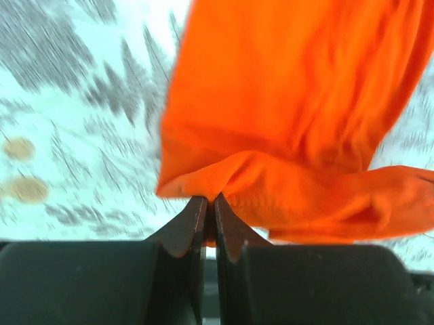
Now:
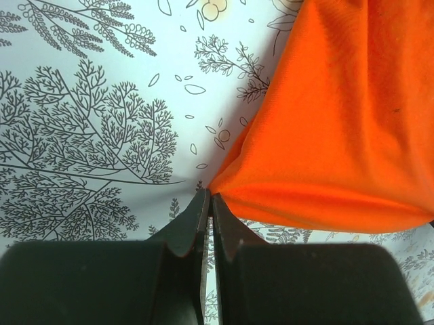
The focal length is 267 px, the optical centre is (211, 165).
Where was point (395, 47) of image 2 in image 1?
out of view
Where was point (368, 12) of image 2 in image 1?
out of view
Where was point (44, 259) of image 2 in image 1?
on the gripper
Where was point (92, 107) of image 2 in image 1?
out of view
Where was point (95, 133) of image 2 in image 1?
out of view
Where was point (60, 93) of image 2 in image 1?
out of view
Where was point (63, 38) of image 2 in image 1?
out of view
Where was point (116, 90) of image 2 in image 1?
out of view
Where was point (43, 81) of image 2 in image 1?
out of view
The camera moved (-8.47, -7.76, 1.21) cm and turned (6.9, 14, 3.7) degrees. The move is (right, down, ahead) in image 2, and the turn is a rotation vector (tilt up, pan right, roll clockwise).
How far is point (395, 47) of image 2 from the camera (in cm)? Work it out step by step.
Match in image 1: out of view, so can't triangulate
Depth by eye ≈ 15.0 cm
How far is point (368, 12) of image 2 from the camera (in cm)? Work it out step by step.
Match in image 1: out of view, so can't triangulate
Depth by eye ≈ 14.3 cm
